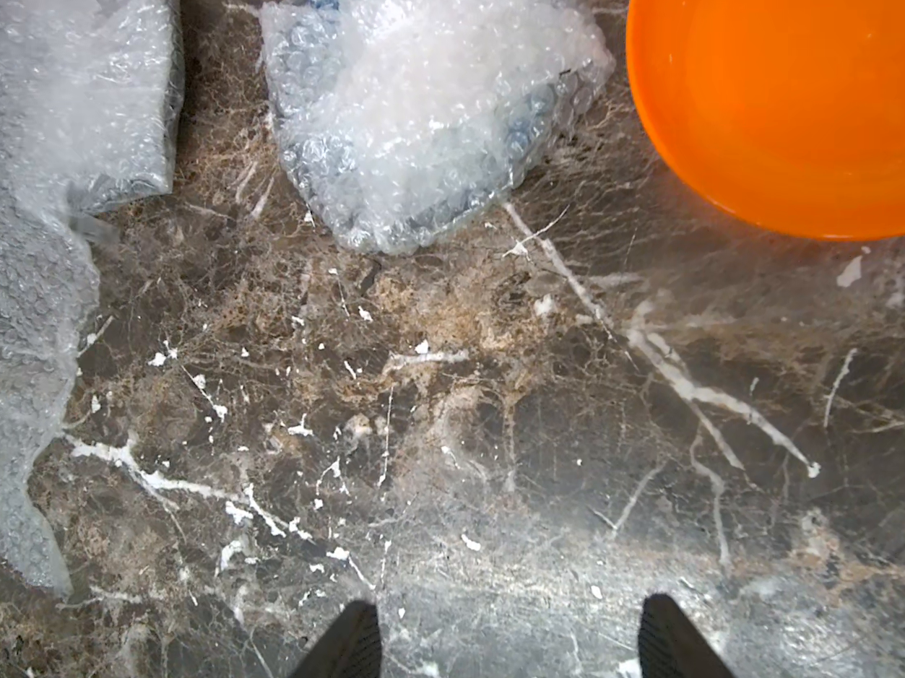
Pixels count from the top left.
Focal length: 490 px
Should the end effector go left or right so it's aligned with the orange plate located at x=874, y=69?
Right
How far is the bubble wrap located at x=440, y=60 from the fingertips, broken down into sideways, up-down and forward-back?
28 mm left, 97 mm up, 153 mm forward
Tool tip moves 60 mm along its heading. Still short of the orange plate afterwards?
Yes
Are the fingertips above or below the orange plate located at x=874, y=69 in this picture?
Below
